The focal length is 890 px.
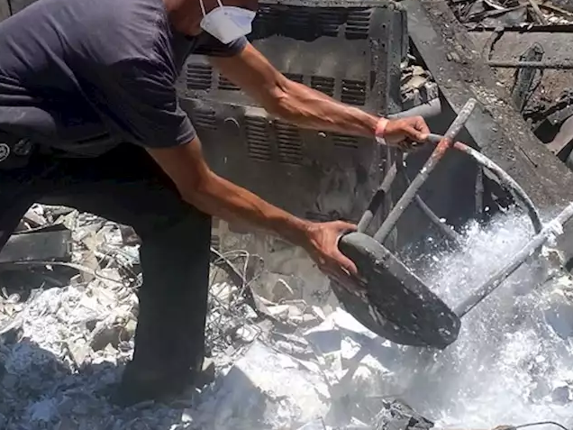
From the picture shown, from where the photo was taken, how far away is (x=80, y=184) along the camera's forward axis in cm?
292

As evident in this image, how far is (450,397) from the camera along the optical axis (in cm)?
356

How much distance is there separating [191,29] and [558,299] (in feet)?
7.16

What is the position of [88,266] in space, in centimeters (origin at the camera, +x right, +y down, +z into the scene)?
(-98, 25, 440)

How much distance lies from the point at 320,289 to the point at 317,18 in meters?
1.27

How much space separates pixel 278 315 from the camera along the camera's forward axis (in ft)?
13.3

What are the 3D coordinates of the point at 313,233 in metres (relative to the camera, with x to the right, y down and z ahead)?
(0.08, 0.06, 2.75)

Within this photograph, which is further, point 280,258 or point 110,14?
point 280,258

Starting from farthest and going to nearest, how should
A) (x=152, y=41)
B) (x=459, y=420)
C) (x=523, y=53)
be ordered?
(x=523, y=53)
(x=459, y=420)
(x=152, y=41)

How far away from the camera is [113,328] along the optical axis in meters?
3.85

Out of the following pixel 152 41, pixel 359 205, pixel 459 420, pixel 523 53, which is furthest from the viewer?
pixel 523 53

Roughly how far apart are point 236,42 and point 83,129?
0.64m

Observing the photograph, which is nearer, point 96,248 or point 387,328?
point 387,328

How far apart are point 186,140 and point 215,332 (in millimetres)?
1504

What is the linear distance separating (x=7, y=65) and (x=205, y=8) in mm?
616

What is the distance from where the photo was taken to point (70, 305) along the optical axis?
409 cm

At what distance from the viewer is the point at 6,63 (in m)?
2.70

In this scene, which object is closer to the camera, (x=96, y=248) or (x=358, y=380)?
(x=358, y=380)

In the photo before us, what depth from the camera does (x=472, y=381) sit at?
3.61 metres

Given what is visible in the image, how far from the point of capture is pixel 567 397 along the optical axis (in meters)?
3.50

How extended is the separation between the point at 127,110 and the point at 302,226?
25.0 inches

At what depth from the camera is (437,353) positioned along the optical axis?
3.67 meters

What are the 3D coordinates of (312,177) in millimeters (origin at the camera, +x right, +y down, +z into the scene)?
(123, -179, 4265)
